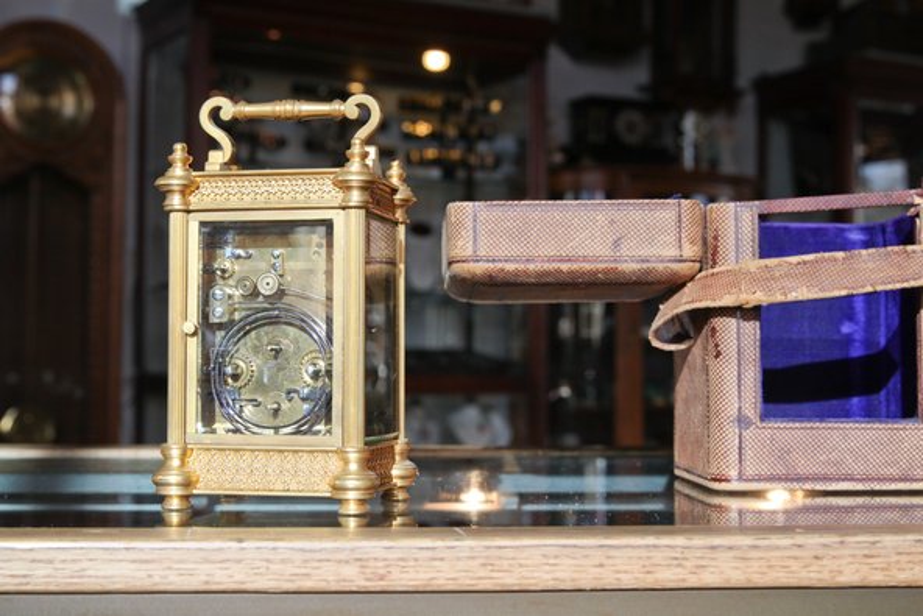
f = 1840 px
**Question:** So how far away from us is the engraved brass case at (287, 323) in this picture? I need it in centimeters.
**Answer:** 76.9 centimeters

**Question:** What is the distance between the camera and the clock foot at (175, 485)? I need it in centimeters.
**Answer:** 75.6 centimeters

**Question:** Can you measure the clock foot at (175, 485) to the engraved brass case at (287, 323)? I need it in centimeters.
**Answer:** 8.1 centimeters

